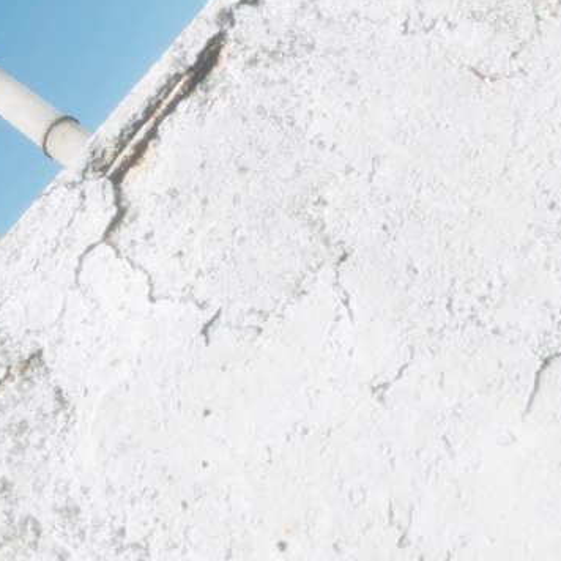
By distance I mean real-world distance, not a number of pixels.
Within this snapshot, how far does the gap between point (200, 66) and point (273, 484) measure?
1.62 metres

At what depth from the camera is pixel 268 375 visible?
1.76 meters

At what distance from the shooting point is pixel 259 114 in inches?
77.7

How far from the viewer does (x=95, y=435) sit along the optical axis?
1.75 metres

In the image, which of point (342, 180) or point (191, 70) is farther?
point (191, 70)

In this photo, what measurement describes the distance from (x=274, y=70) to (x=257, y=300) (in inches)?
37.4

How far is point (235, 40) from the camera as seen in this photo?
2.06m

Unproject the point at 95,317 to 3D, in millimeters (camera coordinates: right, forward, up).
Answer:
(-699, 1840, -134)

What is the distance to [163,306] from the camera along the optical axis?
1.83 metres

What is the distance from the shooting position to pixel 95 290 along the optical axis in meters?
1.86

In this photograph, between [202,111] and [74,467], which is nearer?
[74,467]

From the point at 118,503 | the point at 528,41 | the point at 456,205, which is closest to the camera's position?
the point at 118,503

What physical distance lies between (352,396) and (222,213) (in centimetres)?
80

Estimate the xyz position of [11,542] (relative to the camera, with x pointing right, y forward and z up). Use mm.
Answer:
(-917, 1693, -884)

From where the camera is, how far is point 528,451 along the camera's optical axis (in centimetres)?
167

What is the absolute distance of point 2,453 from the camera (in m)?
1.76

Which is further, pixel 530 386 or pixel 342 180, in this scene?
pixel 342 180

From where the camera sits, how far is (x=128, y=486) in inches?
67.3

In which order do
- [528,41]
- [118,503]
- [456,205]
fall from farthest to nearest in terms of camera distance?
[528,41], [456,205], [118,503]

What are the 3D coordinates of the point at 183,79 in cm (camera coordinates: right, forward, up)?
(-41, 203, 85)

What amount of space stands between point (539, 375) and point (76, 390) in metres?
1.55

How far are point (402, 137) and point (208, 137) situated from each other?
29.3 inches

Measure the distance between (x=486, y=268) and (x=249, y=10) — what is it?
1417 millimetres
